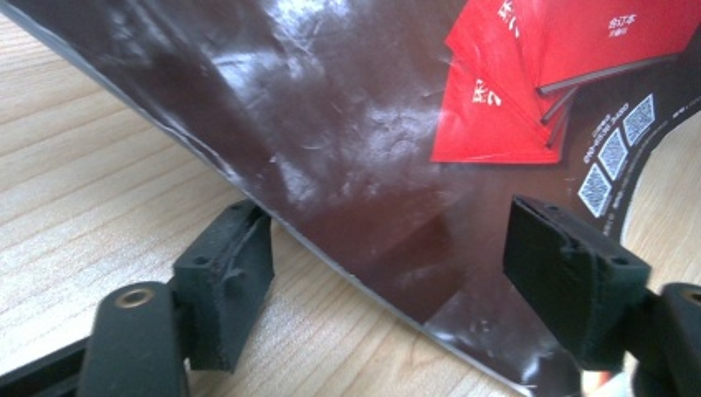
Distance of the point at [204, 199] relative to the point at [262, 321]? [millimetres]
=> 43 mm.
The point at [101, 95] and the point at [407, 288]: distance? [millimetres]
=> 119 mm.
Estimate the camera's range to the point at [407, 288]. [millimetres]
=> 99 mm.
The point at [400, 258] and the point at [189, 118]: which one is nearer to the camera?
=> The point at [189, 118].
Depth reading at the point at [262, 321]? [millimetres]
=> 103 mm.
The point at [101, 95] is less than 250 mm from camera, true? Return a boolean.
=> True
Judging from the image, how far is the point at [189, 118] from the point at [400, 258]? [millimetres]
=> 64 mm.
